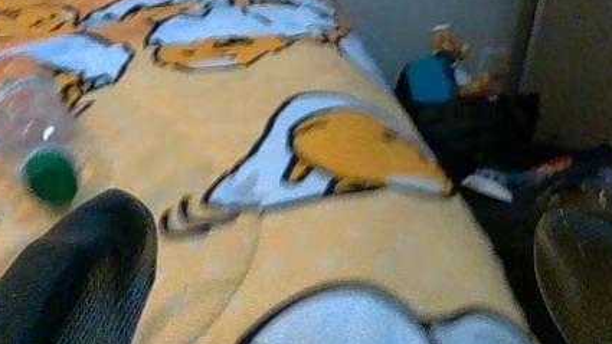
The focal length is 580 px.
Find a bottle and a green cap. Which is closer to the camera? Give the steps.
Bottle: pixel (23, 105), depth ~ 37.5 cm
Green cap: pixel (51, 176), depth ~ 31.6 cm
Depths: 31.6 < 37.5
Closer: green cap
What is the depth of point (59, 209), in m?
0.328
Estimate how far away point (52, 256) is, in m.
0.074
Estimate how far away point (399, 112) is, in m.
0.504
